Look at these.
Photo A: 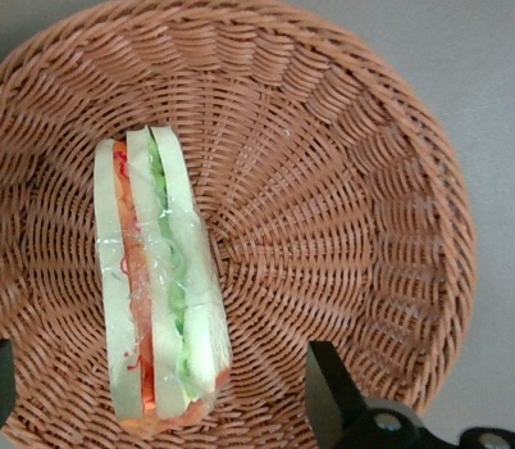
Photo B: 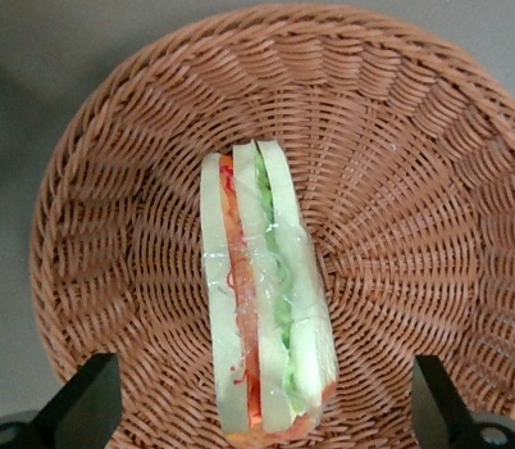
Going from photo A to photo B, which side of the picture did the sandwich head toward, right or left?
right
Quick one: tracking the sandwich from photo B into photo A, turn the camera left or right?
left
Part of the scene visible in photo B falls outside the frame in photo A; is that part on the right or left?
left
